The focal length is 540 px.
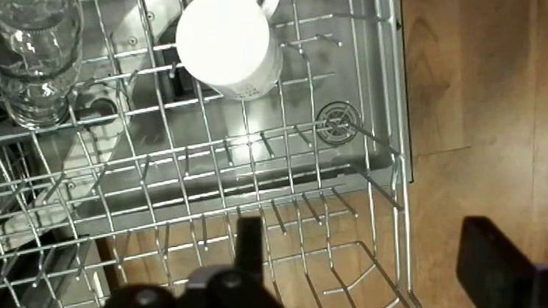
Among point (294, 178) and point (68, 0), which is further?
point (294, 178)

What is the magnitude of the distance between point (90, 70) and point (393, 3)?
12.56 inches

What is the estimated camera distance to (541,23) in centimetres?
120.1

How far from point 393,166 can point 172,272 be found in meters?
0.900

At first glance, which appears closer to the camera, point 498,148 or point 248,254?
point 248,254

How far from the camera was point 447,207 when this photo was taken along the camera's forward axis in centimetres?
129.8

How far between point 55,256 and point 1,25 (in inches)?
12.73

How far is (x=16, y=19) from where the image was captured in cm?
40.5

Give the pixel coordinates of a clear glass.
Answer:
[32, 42]

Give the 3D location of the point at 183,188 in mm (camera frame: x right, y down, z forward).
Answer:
(-101, 39, 596)

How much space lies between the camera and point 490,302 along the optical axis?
0.141m

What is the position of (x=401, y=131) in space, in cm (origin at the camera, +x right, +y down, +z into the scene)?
(10.7, -1.9, 45.6)

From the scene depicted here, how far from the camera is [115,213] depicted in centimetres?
59.9

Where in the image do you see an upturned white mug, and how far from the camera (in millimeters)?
(223,42), 467 millimeters

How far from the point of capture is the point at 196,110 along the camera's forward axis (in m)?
0.577

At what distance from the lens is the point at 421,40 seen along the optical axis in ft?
3.894

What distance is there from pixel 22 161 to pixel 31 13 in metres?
0.210

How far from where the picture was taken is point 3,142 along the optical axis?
541 millimetres
